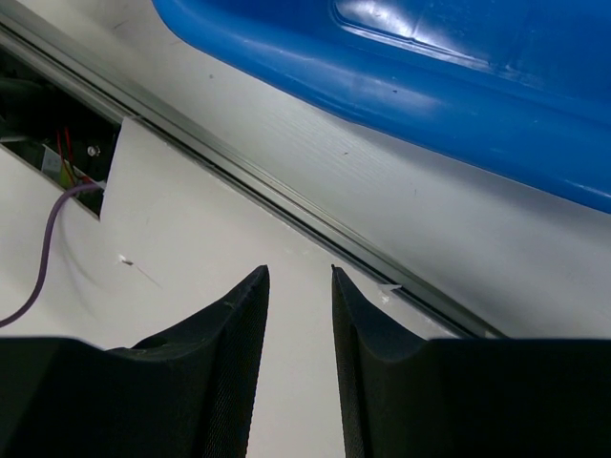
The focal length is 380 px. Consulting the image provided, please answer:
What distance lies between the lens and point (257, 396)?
1.306ft

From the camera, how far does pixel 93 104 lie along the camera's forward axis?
0.390 m

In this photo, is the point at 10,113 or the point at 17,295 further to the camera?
the point at 17,295

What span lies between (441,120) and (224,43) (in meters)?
0.107

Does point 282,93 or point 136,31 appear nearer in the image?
point 282,93

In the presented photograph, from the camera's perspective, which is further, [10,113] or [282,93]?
[10,113]

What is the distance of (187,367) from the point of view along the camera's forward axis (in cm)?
6.2

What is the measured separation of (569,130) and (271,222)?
0.242m

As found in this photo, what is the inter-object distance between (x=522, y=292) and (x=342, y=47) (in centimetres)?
23.7

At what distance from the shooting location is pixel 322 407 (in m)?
0.373

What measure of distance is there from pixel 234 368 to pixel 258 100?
0.915 ft

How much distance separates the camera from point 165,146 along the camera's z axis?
1.196ft

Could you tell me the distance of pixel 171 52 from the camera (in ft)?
1.141

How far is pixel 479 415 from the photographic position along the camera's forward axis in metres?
0.030

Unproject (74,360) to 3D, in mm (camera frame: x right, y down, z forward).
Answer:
(-25, 14, 39)

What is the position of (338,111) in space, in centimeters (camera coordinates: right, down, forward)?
(1.1, -5.1, 16.7)

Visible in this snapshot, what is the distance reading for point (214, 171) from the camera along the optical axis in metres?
0.356

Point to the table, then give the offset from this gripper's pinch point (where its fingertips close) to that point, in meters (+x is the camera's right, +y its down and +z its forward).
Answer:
(458,238), offset (0.121, -0.010, 0.150)
